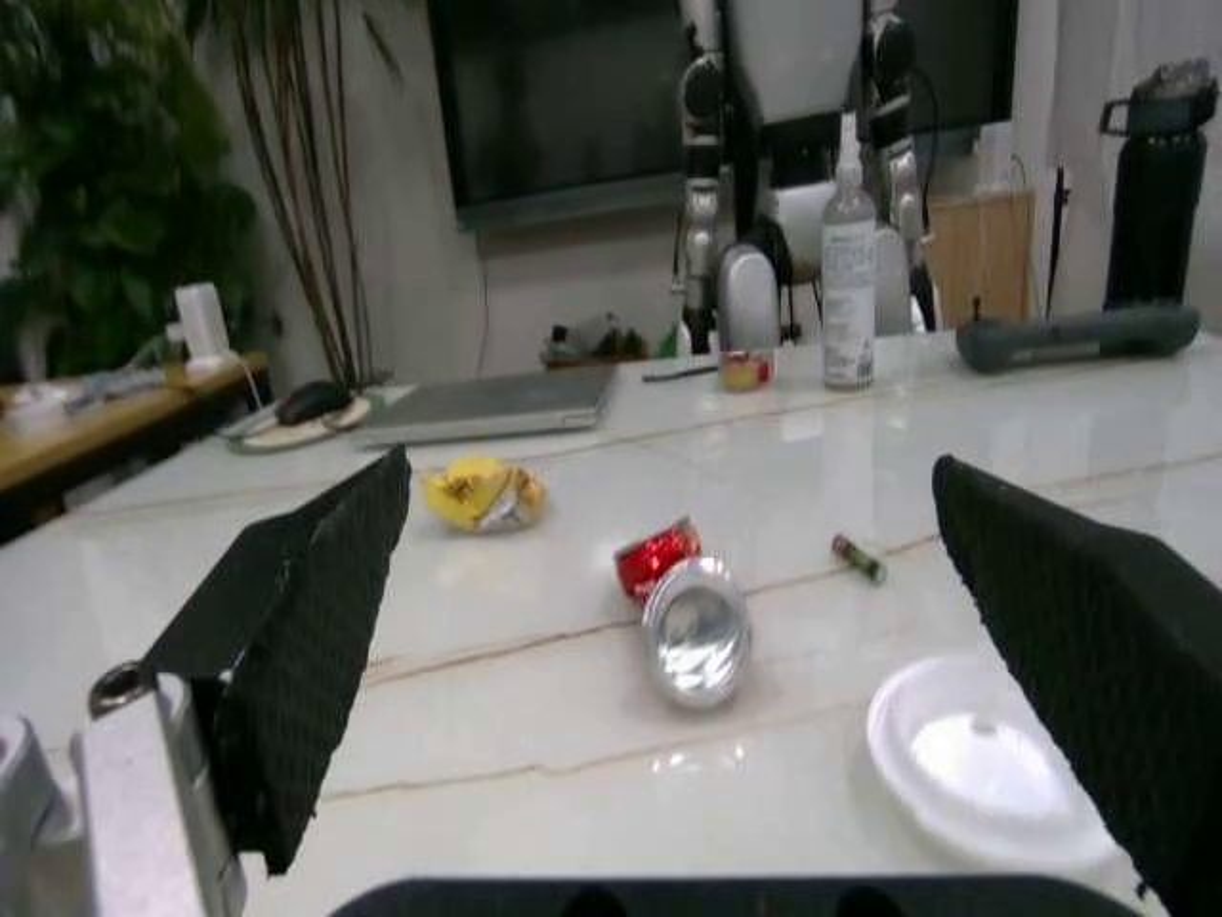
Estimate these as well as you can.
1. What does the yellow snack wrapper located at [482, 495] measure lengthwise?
10.0 cm
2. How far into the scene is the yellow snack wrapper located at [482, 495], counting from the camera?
51.8 cm
